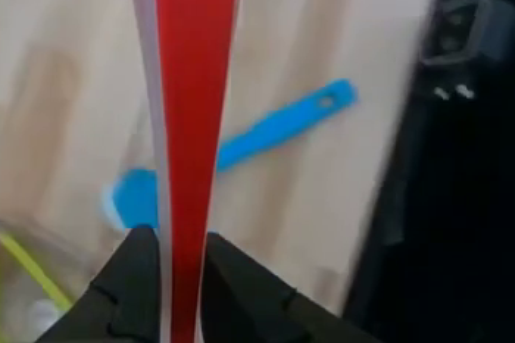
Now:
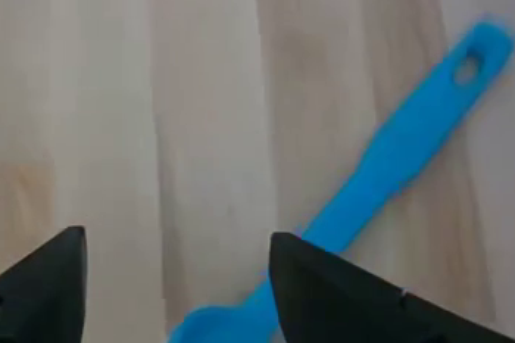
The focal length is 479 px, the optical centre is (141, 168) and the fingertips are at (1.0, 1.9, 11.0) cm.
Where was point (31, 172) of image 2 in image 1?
[75, 63]
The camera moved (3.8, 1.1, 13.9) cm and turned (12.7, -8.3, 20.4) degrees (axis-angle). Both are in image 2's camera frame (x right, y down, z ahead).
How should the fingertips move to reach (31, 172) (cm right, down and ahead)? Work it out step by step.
Same point in image 1: (75, 63)
Lens distortion: small
Without the rotation = (75, 63) rotated by (-12.7, 8.3, -20.4) degrees = (131, 186)
Parallax in x = 131 - 31 = 100 px
Pixels from centre = 131 - 141 = -10 px
Depth = (focal length × move right - pixels from centre × move ahead) / parallax = (479 × 3.8 - (-10) × 13.9) / 100 = (1820.2 - (-139)) / 100 = 1959.2 / 100 = 19.6 cm
Right of the camera = (x - centre x) × depth / focal length = (31 - 141) × 19.6 / 479 = -4.5 cm
Down from the camera = (y - centre y) × depth / focal length = (172 - 168) × 19.6 / 479 = 0.2 cm
Offset = (right, down, depth) - fingertips = (-4.5, 0.2, 19.6) - (1.0, 1.9, 11.0) = (-5.5, -1.7, 8.6) cm
Between the fingers? no
